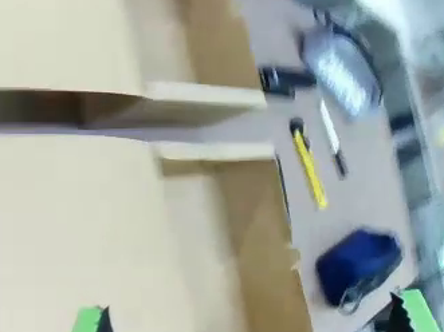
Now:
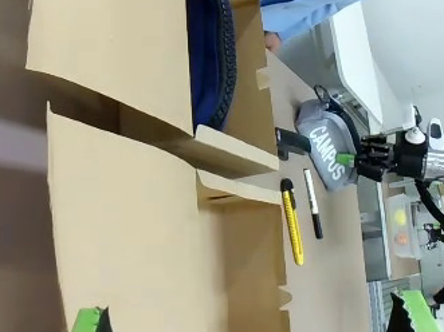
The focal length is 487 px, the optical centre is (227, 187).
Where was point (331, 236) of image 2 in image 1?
[358, 171]
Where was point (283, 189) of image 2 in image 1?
[293, 129]
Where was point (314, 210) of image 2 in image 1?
[335, 146]
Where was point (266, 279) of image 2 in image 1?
[272, 237]
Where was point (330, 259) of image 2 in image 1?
[359, 196]
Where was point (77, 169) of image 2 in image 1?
out of view
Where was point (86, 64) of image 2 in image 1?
out of view
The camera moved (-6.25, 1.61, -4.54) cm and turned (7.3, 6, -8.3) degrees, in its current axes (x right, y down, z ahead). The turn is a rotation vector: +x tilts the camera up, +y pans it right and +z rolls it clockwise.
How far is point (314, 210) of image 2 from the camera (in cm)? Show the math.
Match in image 1: (335, 146)
Lens distortion: small
Corrected for the turn = (335, 146) rotated by (-7.3, -6, 8.3) degrees = (283, 220)
Shift in x = 283 − 314 = -31 px
Pixels from centre = 283 − 227 = 56 px
Depth = (focal length × move right − pixels from centre × move ahead) / shift = (487 × (-6.25) − 56 × (-4.54)) / (-31) = (-3043.75 − (-254.24)) / (-31) = -2789.51 / (-31) = 90.0 cm
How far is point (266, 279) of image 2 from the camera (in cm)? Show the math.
Match in image 1: (272, 237)
Lens distortion: small
Corrected for the turn = (272, 237) rotated by (-7.3, -6, 8.3) degrees = (209, 303)
Shift in x = 209 − 266 = -57 px
Pixels from centre = 209 − 227 = -18 px
Depth = (focal length × move right − pixels from centre × move ahead) / shift = (487 × (-6.25) − (-18) × (-4.54)) / (-57) = (-3043.75 − 81.72) / (-57) = -3125.47 / (-57) = 54.8 cm
